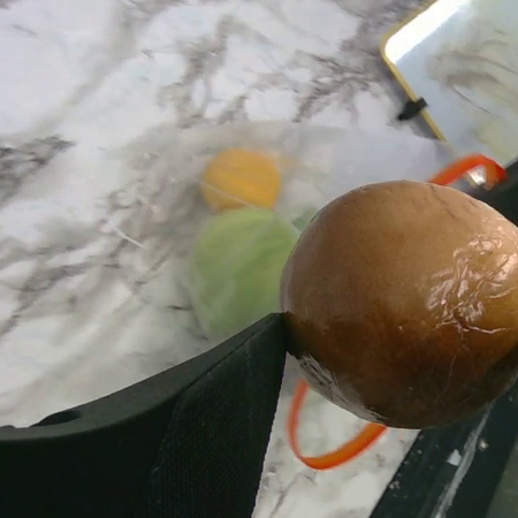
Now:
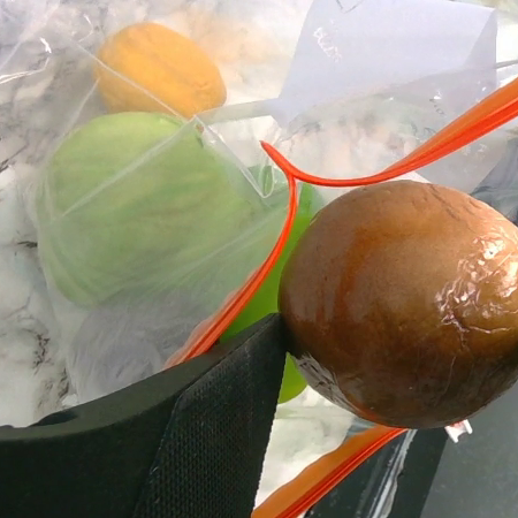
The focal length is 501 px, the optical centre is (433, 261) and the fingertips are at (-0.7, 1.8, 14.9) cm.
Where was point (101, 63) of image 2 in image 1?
[205, 184]
